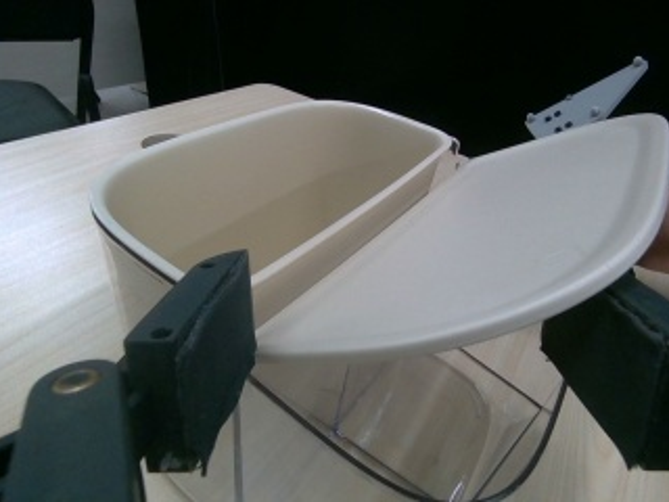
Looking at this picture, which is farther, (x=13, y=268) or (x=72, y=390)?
(x=13, y=268)

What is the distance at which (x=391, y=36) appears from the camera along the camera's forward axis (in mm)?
871

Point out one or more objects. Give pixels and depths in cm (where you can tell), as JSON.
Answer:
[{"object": "cream flap lid", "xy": [496, 252]}, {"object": "open cream tub", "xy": [258, 189], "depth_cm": 21.1}]

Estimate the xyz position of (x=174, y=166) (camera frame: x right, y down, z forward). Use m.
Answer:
(-0.059, -0.031, 0.170)

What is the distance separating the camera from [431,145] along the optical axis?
218 millimetres

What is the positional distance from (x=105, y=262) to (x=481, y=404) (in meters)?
0.262

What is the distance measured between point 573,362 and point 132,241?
0.355ft

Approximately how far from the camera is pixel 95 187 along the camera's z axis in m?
0.138

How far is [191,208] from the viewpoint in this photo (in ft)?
0.595

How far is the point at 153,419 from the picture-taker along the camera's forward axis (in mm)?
69

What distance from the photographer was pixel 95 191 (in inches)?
5.38

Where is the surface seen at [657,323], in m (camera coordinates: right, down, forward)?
(0.050, 0.011, 0.067)

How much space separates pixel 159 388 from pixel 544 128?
0.314 m

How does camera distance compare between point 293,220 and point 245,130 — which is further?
point 293,220

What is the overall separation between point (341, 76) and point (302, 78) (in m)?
0.114

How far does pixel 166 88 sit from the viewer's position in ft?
4.473

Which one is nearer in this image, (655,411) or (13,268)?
(655,411)

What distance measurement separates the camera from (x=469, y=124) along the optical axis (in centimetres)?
85.3
